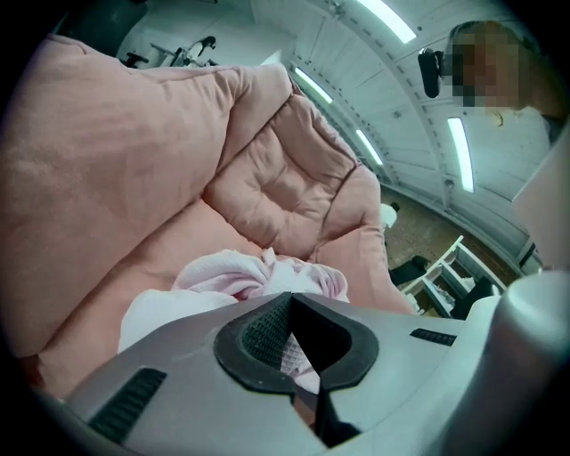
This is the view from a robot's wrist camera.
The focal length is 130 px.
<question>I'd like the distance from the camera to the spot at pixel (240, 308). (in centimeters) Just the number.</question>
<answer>8</answer>
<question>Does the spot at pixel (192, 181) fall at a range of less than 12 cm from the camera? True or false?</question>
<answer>false</answer>
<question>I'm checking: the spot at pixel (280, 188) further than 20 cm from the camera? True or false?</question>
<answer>true</answer>
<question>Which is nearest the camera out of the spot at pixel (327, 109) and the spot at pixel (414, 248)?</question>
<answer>spot at pixel (414, 248)</answer>
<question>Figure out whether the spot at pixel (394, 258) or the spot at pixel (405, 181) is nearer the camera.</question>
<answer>spot at pixel (394, 258)</answer>
